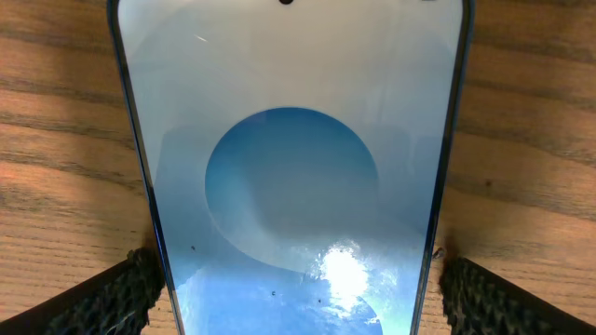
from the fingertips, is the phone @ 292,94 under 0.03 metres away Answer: nope
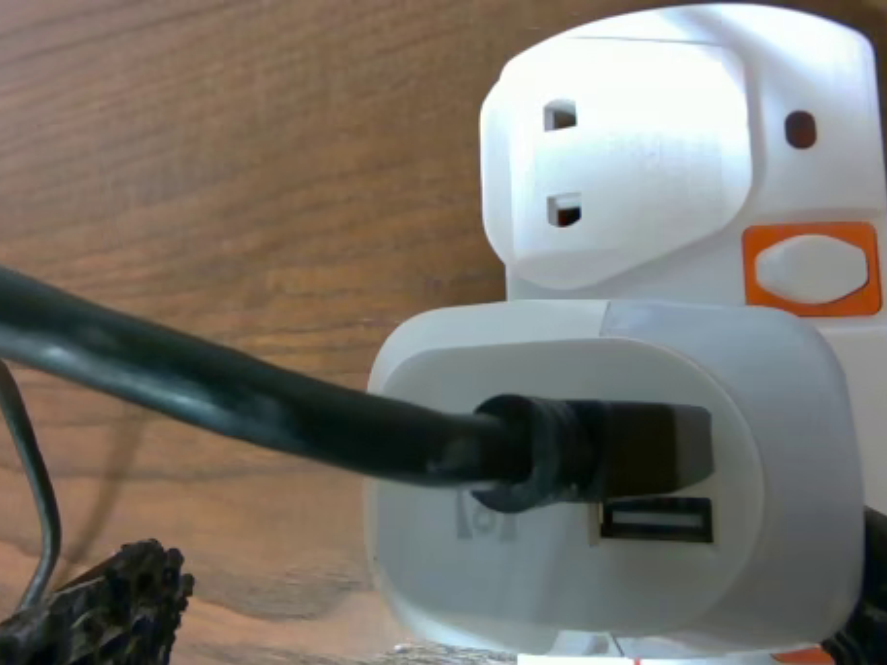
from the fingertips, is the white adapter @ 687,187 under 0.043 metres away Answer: nope
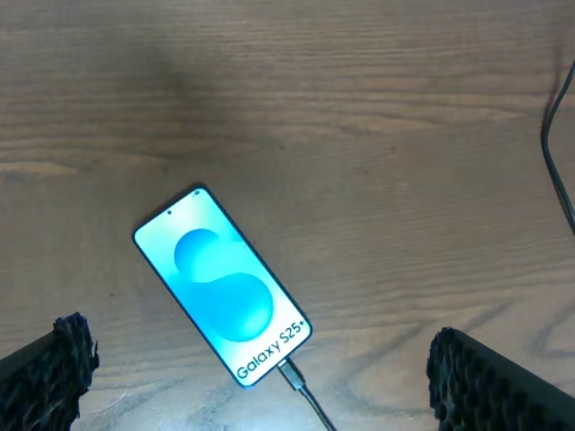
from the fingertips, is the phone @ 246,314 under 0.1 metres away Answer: nope
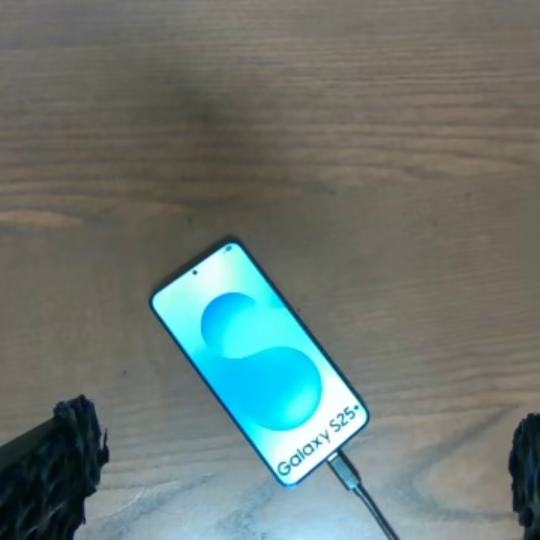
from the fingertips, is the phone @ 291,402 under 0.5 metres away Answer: yep
